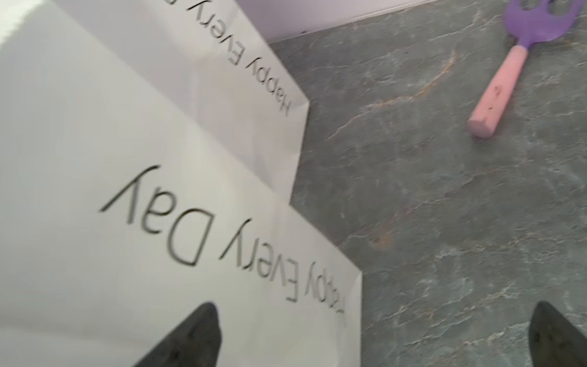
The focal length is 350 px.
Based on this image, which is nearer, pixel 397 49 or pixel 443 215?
pixel 443 215

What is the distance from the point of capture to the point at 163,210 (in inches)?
6.06

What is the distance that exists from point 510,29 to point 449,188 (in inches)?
7.33

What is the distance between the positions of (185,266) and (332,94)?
31.4cm

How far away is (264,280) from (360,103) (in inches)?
10.19

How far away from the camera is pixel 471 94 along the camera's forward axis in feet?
1.10

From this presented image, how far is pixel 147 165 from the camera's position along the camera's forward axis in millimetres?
149

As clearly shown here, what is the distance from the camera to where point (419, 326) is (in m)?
0.27

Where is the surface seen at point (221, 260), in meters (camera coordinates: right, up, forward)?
(-0.030, -0.031, 0.177)

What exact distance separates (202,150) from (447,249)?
214 mm

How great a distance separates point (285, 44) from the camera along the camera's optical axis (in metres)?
0.52

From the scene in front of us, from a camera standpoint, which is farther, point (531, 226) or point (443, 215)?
point (443, 215)

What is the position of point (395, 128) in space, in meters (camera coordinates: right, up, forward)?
(0.110, 0.055, 0.363)

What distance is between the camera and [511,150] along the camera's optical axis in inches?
11.47

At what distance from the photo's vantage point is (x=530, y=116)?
29.5 cm

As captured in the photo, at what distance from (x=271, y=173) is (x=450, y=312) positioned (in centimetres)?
19.5

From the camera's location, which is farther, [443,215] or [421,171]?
[421,171]

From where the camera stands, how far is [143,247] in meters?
0.15

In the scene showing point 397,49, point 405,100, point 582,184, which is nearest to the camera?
point 582,184

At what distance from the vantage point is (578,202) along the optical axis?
0.25 meters

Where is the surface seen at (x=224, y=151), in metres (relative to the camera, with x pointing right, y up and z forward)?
(-0.032, 0.016, 0.184)

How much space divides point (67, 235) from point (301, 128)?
0.30 meters

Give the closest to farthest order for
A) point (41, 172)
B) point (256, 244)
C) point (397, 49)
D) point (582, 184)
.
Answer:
1. point (41, 172)
2. point (256, 244)
3. point (582, 184)
4. point (397, 49)
